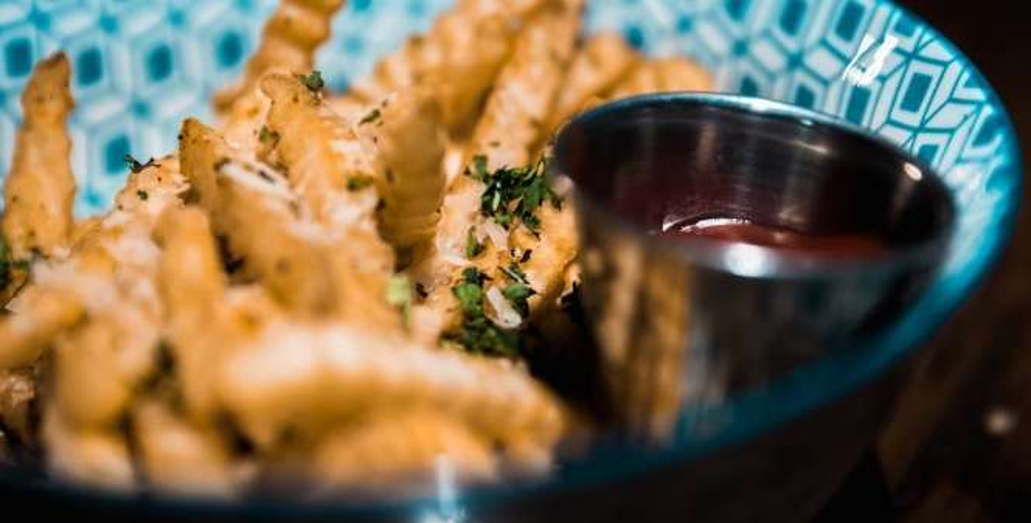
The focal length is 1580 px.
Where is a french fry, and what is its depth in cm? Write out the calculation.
Pixel: (378, 382)
Opposite edges: (222, 370), (558, 404)
Span in the image = √((558 − 222)² + (404 − 370)²) = 338 px
Real span ≈ 5.2 cm
Depth = focal length × real span / span in the image = 1580 × 5.2 / 338 = 24.3 cm
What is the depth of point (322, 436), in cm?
25.0
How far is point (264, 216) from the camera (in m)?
0.281
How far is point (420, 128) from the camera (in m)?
0.296
